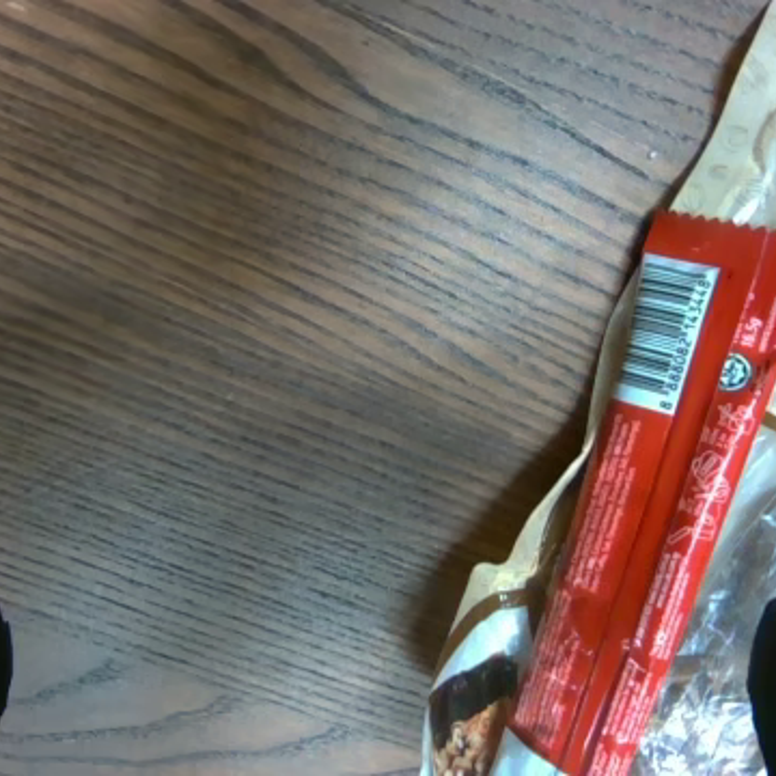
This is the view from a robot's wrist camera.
Could you tell me how long the barcode at (677, 281) is in the real world? -> 3 cm
i need the depth for the barcode at (677, 281) -> 15 cm
